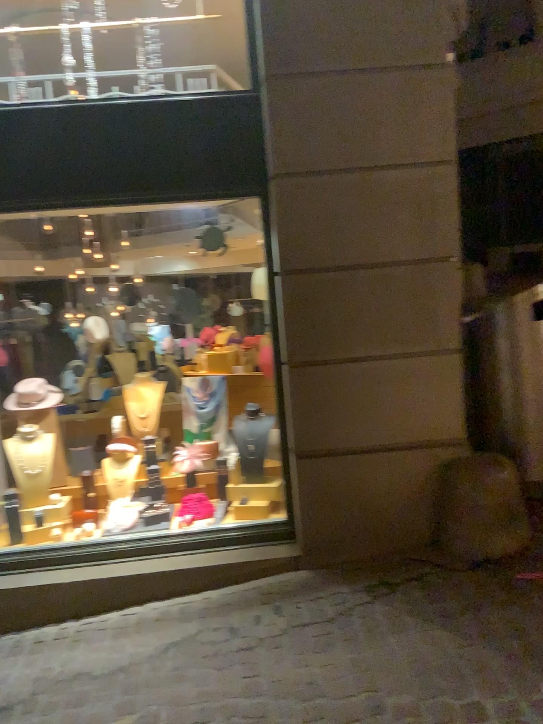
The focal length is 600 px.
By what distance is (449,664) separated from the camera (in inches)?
88.8

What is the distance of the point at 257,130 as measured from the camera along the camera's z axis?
309 centimetres

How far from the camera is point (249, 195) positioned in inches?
125

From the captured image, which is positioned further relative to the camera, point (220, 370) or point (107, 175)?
point (220, 370)

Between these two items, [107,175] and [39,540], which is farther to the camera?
[39,540]

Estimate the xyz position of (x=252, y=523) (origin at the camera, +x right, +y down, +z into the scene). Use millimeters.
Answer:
(-103, 937, 3338)

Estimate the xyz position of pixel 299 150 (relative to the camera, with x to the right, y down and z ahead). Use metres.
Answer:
(0.15, -1.01, 2.98)

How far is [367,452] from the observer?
314cm

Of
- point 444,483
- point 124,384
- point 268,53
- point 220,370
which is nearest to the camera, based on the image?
point 268,53

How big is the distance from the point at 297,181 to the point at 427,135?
2.24 feet

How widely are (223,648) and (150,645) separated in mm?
367

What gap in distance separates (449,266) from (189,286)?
1.36 m

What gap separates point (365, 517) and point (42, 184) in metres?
2.39

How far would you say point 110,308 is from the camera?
164 inches

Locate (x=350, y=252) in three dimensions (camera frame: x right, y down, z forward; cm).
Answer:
(40, -52, 303)

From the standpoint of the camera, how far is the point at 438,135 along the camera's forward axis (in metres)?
2.98

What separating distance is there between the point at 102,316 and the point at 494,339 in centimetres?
256

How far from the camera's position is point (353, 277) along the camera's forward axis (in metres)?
3.05

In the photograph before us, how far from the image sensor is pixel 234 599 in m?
2.98

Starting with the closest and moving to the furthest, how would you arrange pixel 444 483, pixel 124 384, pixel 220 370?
pixel 444 483
pixel 220 370
pixel 124 384

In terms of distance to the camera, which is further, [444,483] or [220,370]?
[220,370]

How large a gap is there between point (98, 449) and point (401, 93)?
283 cm

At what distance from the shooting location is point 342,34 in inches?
115
